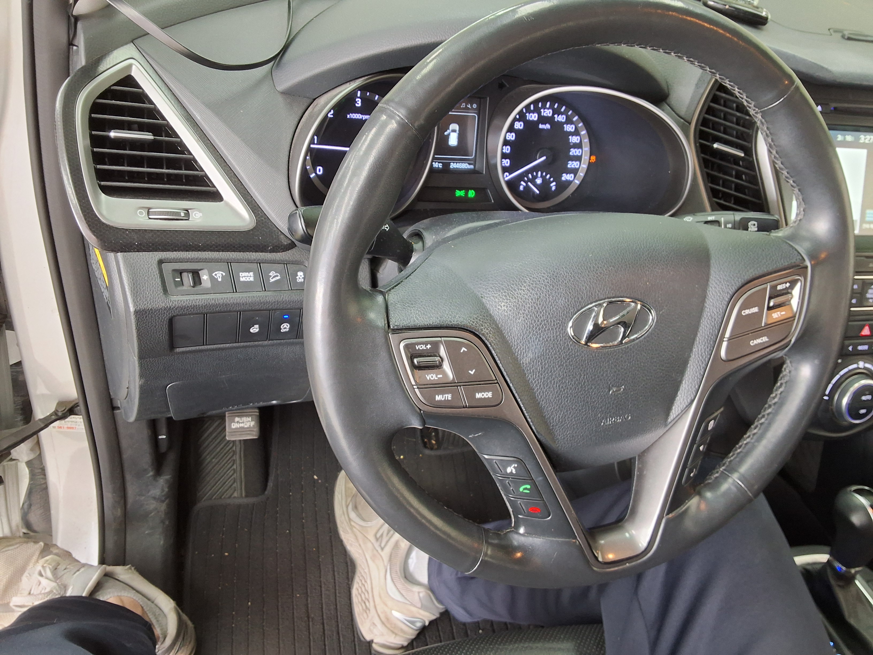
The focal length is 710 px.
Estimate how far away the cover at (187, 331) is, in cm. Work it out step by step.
Opposite edges: (187, 315), (187, 347)
Actual size ≈ 2.4 cm
Size in the image = 347 − 315 = 32 px
Depth = focal length × actual size / size in the image = 710 × 2.4 / 32 = 53.2 cm
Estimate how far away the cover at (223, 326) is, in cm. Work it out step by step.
Opposite edges: (206, 328), (238, 328)
Actual size ≈ 2.4 cm
Size in the image = 238 − 206 = 32 px
Depth = focal length × actual size / size in the image = 710 × 2.4 / 32 = 53.2 cm
